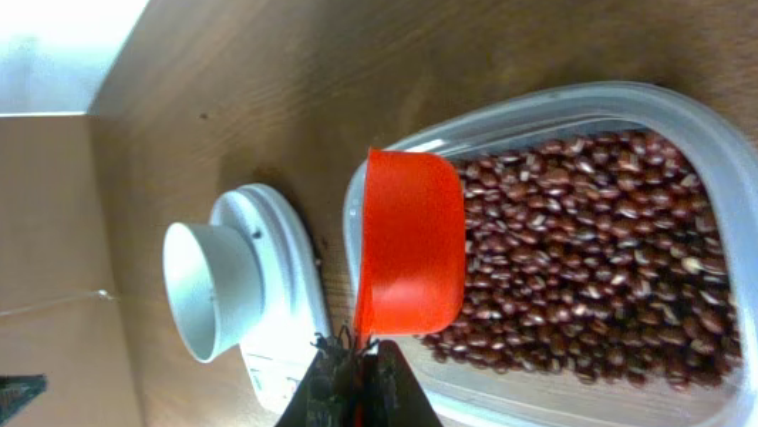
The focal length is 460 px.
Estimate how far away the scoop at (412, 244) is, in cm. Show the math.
Real size ≈ 5.1 cm
Endpoints: (407, 333), (418, 153)
Size in pixels = √((418 − 407)² + (333 − 153)²) = 180 px
Distance from the camera = focal length × real size ÷ size in pixels = 460 × 5.1 ÷ 180 = 13.0 cm
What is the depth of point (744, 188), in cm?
10.8
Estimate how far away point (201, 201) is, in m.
0.578
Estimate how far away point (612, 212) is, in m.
0.159
